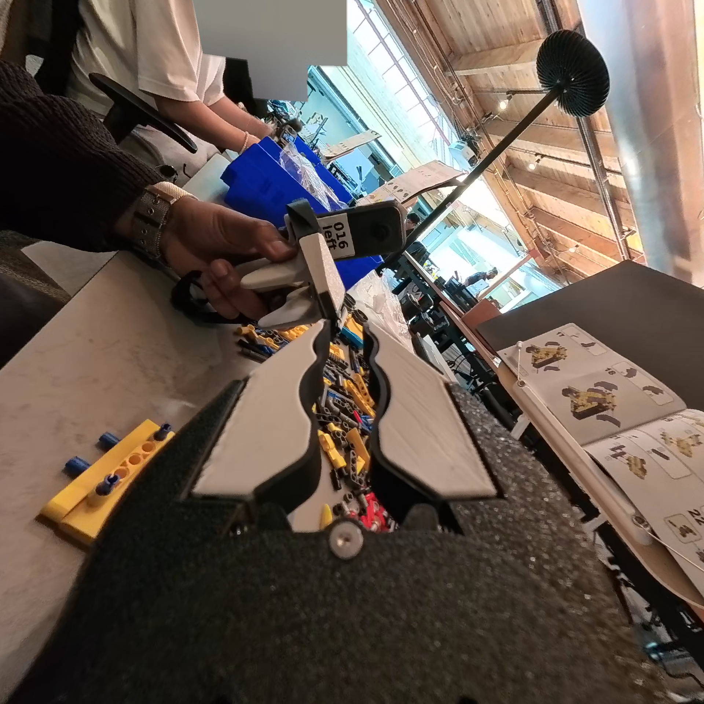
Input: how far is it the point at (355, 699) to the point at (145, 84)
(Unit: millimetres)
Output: I get 1113 mm.
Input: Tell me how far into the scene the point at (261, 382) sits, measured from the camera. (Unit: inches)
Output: The depth is 3.7 in.
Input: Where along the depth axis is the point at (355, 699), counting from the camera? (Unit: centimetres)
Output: Somewhere near 3.7 cm.
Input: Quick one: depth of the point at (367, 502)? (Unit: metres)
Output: It's 0.241 m away.
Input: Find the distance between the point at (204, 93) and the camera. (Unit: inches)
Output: 34.5 in or so.
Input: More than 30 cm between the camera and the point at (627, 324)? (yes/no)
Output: Yes
